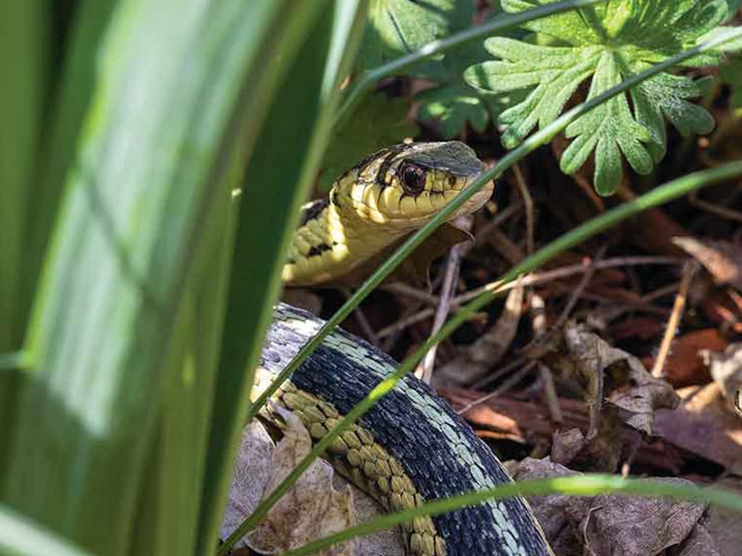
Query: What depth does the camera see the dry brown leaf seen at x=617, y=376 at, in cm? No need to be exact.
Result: 25 cm
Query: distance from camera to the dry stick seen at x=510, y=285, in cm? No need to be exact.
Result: 26 cm
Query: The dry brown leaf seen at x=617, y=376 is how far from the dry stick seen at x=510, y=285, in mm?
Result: 22 mm
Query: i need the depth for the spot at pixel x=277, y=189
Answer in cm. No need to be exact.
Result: 15 cm
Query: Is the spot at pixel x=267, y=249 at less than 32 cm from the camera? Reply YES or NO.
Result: YES
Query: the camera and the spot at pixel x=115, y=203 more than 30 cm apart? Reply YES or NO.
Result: NO
